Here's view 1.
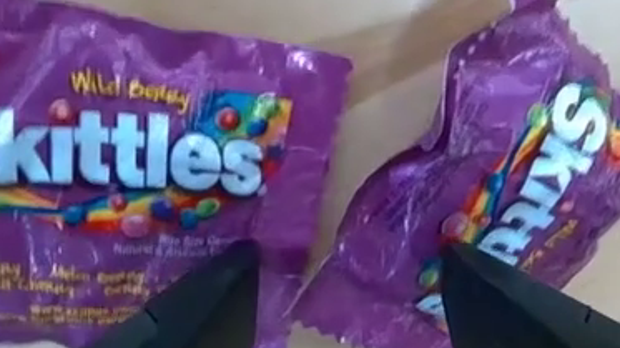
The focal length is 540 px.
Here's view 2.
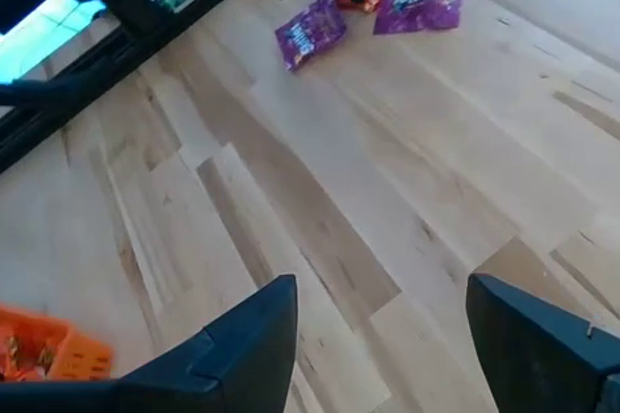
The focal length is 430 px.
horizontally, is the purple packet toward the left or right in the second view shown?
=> Right
